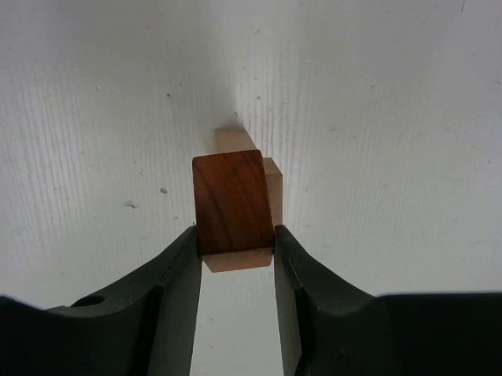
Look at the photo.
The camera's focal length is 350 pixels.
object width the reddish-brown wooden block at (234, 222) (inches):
1.2
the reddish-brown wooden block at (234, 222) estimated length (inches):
2.0
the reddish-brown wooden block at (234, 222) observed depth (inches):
5.6
